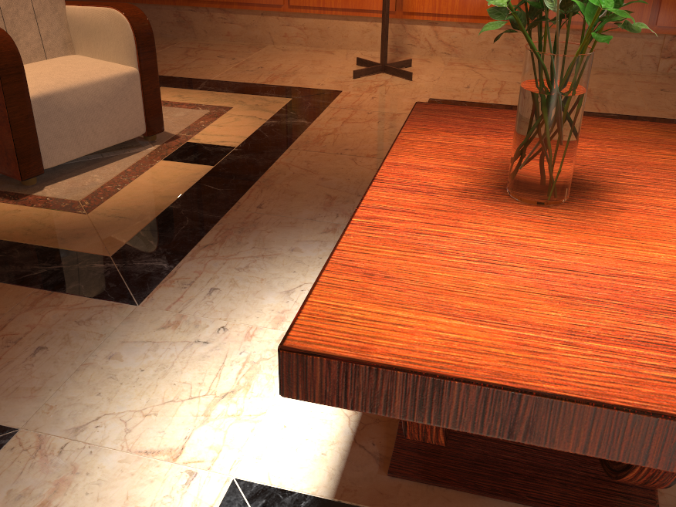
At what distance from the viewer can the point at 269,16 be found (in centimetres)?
484

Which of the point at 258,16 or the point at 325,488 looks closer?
the point at 325,488

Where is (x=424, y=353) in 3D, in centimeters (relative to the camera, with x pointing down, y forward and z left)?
(13, 90, -11)

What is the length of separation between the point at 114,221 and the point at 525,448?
1.61 m

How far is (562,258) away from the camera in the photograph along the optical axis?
3.68 ft

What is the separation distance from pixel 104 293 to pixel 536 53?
1.39 metres

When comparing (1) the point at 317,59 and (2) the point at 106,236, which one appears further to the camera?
(1) the point at 317,59

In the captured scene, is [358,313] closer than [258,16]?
Yes

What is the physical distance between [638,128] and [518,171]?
0.61m

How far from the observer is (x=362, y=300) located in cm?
101

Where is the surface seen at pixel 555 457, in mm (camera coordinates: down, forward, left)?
(415, 1422, -443)

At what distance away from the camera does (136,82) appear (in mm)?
2903

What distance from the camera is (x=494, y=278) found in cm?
106

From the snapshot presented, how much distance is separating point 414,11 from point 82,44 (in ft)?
7.66

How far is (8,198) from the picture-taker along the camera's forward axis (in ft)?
8.38

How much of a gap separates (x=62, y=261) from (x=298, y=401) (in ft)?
3.29

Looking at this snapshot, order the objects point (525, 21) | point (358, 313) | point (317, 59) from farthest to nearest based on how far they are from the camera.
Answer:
point (317, 59) > point (525, 21) > point (358, 313)

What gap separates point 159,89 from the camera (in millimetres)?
3017

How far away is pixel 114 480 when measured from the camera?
1398mm

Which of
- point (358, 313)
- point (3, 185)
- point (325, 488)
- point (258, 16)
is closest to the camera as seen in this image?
point (358, 313)

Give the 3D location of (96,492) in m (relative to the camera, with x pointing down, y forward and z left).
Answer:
(0.47, 1.37, 0.47)

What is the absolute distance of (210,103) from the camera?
11.9 ft

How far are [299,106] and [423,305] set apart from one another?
109 inches
